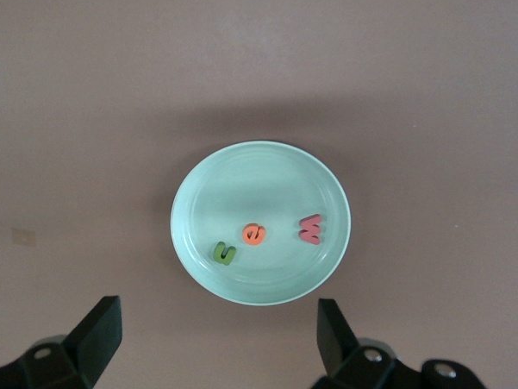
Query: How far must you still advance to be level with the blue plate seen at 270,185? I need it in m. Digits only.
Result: 0.22
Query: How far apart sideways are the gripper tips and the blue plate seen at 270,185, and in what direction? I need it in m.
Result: 0.04 to the right
